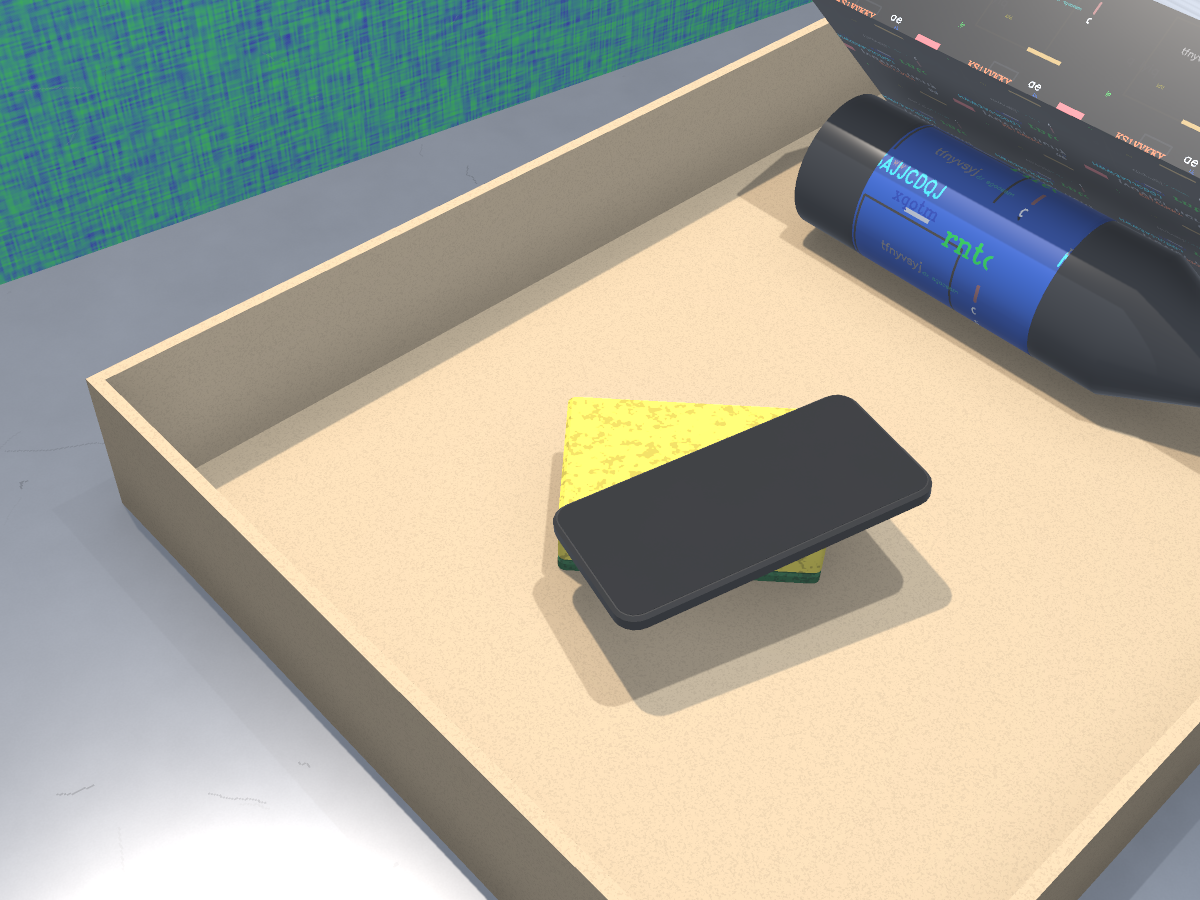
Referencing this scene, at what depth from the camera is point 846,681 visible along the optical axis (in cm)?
58.5

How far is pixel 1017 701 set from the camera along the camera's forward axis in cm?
58.1

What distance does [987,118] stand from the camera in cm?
72.2

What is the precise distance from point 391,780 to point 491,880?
0.058 meters

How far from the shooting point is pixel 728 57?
3.077 feet

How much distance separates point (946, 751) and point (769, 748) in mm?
69

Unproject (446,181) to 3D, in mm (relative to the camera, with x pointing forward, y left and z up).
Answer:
(829, 88, 154)

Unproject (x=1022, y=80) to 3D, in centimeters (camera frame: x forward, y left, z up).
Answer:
(64.1, -18.8, 16.4)

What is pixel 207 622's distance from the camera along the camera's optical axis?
599 mm

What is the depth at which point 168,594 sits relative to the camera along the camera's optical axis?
0.609m

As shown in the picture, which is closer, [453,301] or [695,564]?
[695,564]

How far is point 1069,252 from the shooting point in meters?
0.678

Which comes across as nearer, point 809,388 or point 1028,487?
point 1028,487

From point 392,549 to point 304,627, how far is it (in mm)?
99

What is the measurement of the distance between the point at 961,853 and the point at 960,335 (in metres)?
0.300

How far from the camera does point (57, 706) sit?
0.568 m

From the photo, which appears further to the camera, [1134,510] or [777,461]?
[1134,510]
